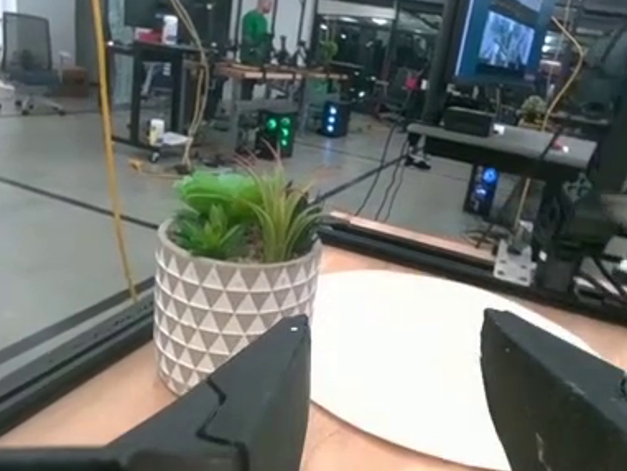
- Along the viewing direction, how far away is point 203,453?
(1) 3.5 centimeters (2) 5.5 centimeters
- (2)
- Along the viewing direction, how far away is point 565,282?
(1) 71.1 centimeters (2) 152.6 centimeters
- (1)
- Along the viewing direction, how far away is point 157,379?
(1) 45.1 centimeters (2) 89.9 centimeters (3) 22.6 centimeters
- (1)
